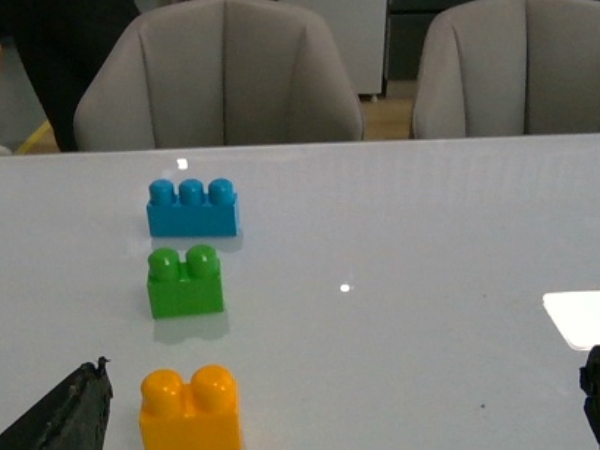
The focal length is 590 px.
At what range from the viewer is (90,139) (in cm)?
97.0

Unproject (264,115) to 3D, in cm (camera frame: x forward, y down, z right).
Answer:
(104.3, -19.5, -6.3)

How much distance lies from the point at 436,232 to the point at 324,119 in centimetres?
39.2

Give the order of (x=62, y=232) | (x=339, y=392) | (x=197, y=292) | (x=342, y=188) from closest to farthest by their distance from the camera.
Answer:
(x=339, y=392) < (x=197, y=292) < (x=62, y=232) < (x=342, y=188)

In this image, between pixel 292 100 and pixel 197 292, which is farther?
pixel 292 100

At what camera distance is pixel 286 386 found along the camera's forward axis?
444 millimetres

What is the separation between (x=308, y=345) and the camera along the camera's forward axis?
0.487 meters

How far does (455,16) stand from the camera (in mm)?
1046

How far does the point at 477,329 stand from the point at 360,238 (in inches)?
6.99

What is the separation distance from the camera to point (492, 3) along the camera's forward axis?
3.516ft

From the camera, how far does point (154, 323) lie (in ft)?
1.683

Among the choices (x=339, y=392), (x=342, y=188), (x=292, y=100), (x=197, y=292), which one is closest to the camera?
(x=339, y=392)

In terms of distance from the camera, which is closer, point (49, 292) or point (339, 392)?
point (339, 392)

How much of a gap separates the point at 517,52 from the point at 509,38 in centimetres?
2.7

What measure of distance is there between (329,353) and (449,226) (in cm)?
25.4

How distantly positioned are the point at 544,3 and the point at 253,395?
96.4cm

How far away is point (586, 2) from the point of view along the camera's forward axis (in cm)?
108.4

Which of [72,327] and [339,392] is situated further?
[72,327]

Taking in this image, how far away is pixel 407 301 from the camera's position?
21.24 inches

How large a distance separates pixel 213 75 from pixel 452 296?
2.217 ft

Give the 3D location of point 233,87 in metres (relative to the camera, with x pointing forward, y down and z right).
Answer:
(1.052, -0.247, -0.119)

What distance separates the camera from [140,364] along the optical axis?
466 millimetres

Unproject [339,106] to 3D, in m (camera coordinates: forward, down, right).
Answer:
(0.966, -0.194, 0.064)
